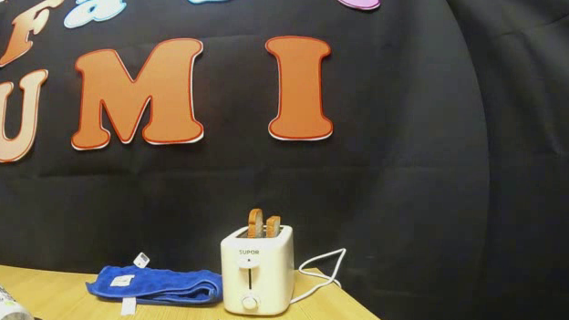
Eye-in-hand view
[request] Find a folded blue cloth. Give the pixel, then the depth in m.
[reply] (156, 283), 0.534 m
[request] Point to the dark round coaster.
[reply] I don't see the dark round coaster anywhere in the frame.
[request] Locate a cream toaster with one point.
[reply] (256, 270)
[request] How far off is the spot at (297, 71) from whoever took this picture, in m?
[reply] 0.682 m.
